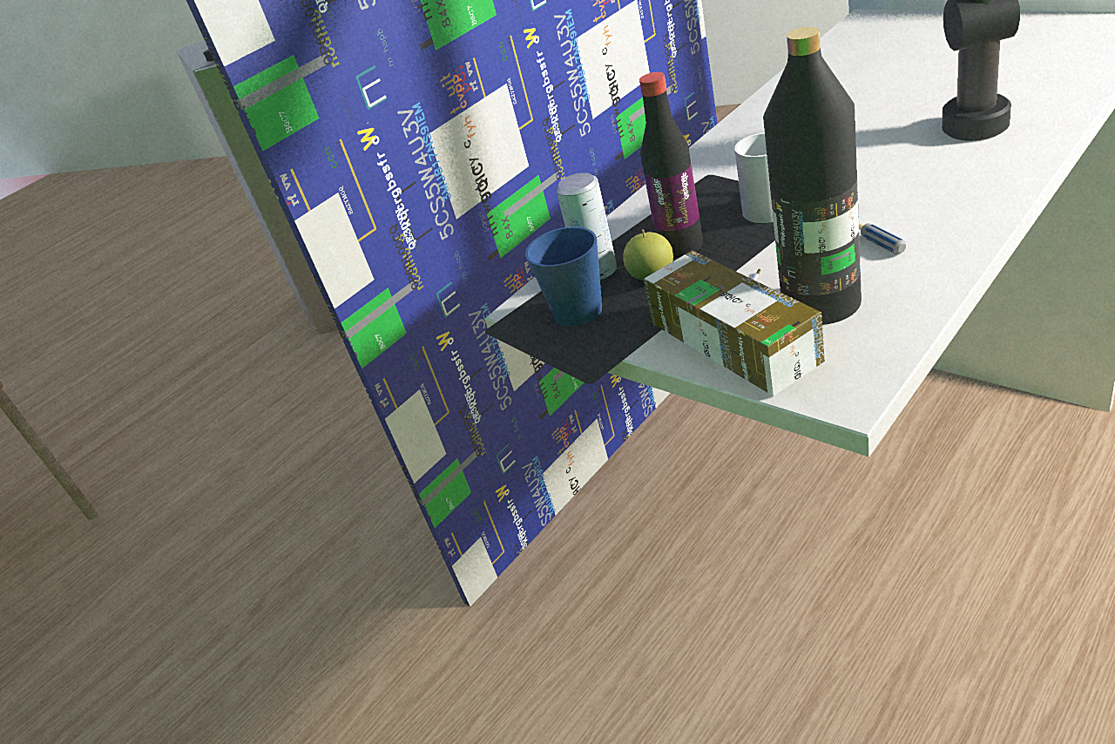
The camera's distance to the can at column 587, row 215 comes out to 1.13m.
In this image, the depth of the cup at column 570, row 279 is roughly 1.08m.
Measured point to point, the cup at column 570, row 279 and the bottle at column 814, row 182 are 0.30m apart.
Relative to the camera, pixel column 162, row 291 sits at a depth of 3.38m.
Behind the bottle at column 814, row 182, at a greater camera distance, sits pixel column 107, row 524, by 1.46m.
The straight-line distance between the screwdriver at column 882, row 238 and pixel column 293, row 455 is 1.76m.
Looking through the camera, the screwdriver at column 882, row 238 is about 1.10m away.
The depth of pixel column 944, row 363 is 2.10m.
